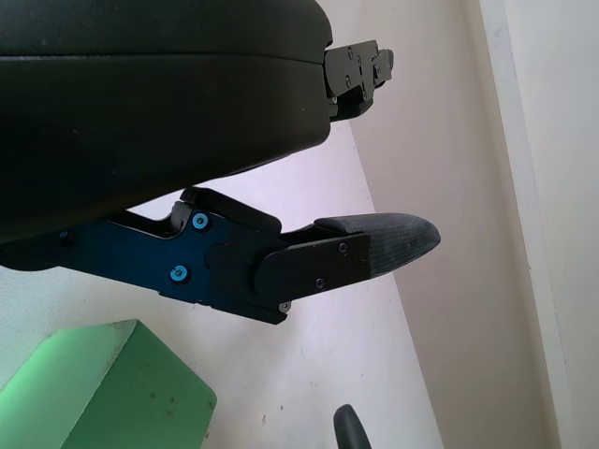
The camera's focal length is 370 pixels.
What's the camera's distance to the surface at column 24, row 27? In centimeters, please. 4.4 cm
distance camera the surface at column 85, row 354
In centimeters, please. 10.9 cm
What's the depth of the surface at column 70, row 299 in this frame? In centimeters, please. 13.9 cm
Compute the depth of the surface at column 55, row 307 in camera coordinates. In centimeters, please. 13.4 cm
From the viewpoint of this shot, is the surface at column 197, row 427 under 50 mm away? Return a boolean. false
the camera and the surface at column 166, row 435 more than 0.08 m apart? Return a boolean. true
